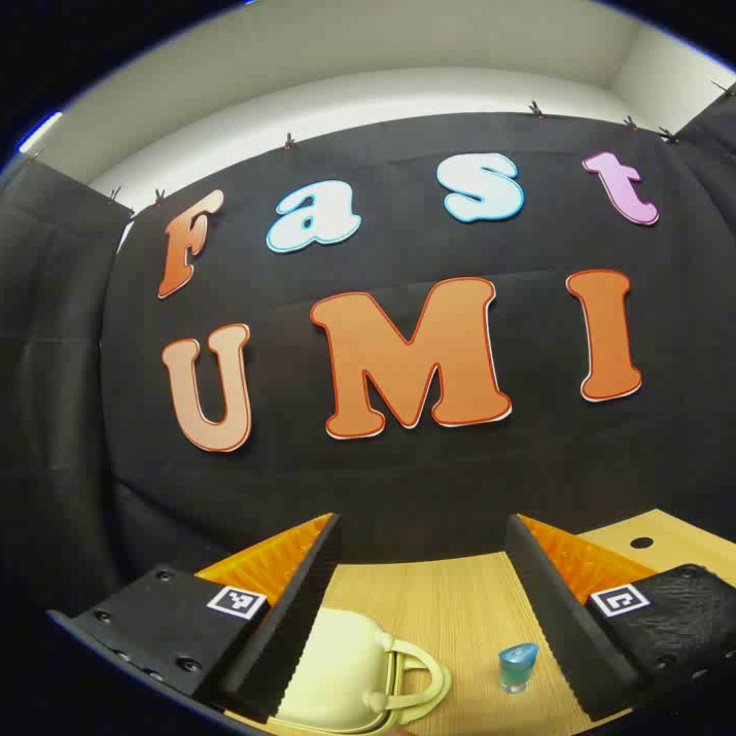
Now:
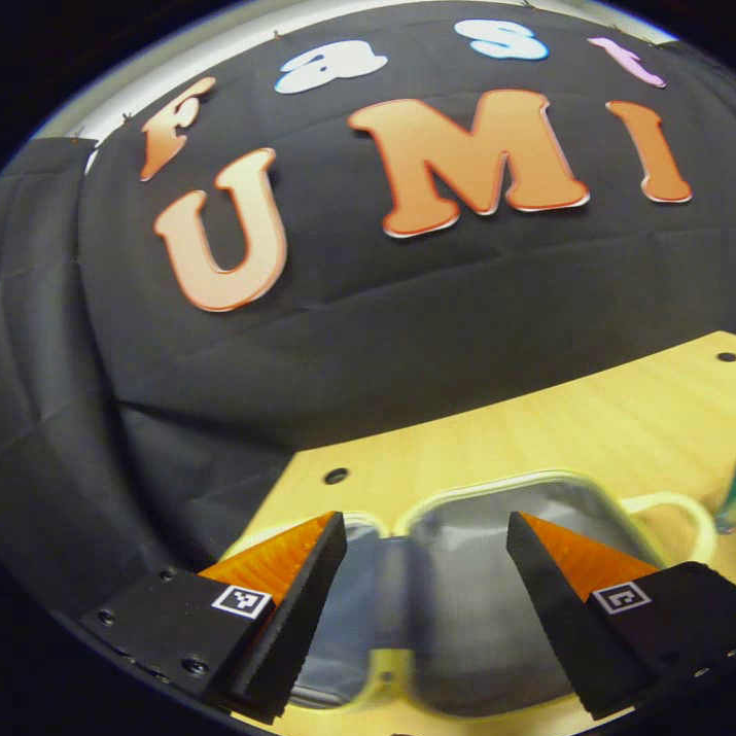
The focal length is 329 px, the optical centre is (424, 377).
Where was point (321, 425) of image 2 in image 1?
hidden
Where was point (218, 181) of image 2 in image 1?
[209, 341]
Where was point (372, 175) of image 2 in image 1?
[322, 373]
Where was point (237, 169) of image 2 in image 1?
[223, 335]
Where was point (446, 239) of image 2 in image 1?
[374, 443]
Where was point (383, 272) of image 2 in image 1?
[323, 459]
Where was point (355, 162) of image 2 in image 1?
[311, 354]
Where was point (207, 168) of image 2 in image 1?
[205, 317]
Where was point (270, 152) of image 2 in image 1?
[246, 330]
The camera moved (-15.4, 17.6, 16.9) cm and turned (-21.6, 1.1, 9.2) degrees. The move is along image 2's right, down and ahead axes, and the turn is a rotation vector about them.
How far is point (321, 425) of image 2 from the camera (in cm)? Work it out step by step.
Match in image 1: hidden, so can't triangulate
Estimated depth: about 67.3 cm
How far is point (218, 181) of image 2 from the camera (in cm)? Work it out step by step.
Match in image 1: (209, 341)
Lens distortion: too large to triangulate
Estimated depth: about 42.5 cm
